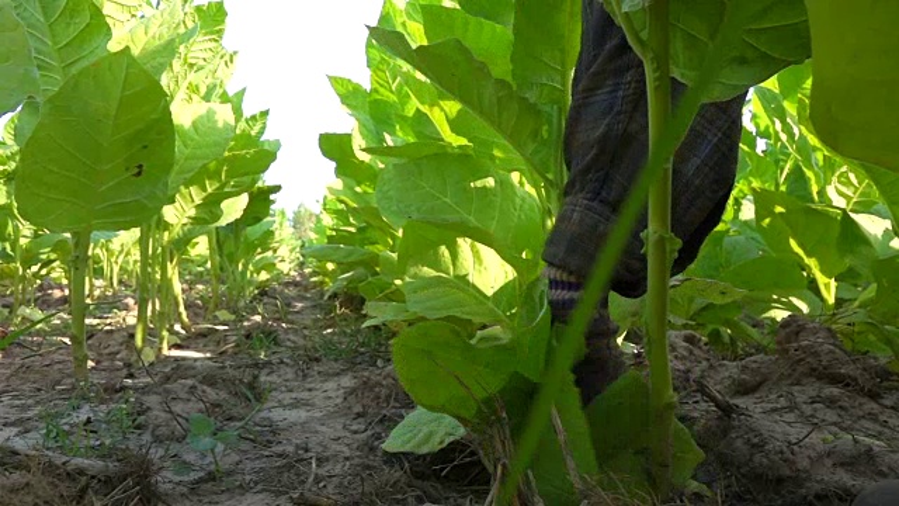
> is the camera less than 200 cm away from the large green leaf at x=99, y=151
No.
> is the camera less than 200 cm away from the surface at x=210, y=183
No.
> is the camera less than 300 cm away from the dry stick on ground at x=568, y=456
Yes.
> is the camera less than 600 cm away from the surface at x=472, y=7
Yes.
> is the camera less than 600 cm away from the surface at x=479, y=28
Yes.
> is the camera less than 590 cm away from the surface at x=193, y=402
Yes.
